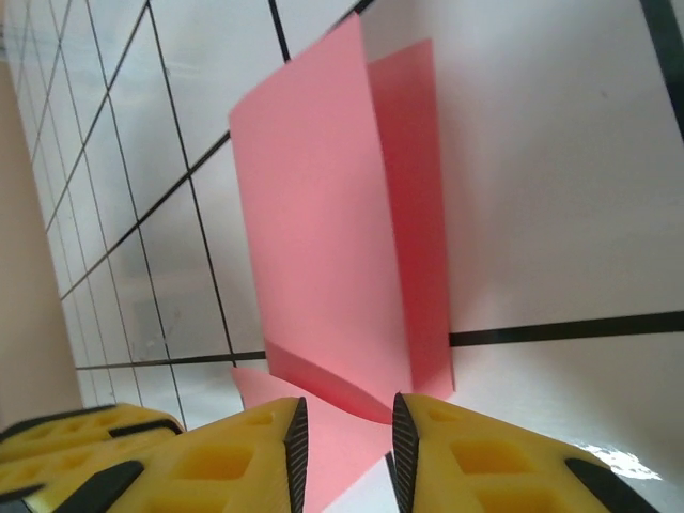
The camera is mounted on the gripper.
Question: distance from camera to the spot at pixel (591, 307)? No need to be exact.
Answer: about 90mm

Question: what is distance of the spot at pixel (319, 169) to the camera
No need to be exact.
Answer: about 146mm

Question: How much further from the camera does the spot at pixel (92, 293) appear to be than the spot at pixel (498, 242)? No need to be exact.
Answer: about 340mm

